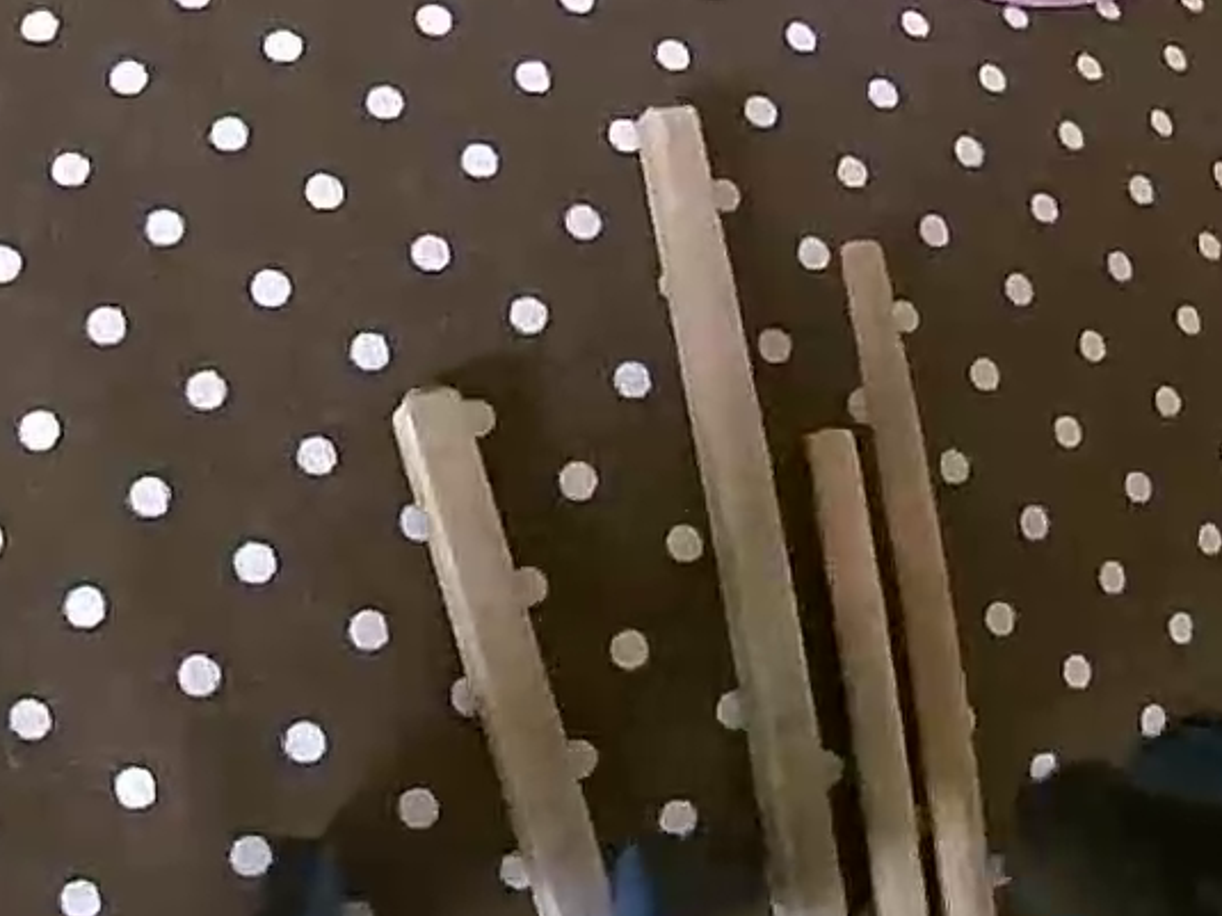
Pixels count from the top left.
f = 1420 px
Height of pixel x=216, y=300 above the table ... 0 cm
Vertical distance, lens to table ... 13 cm
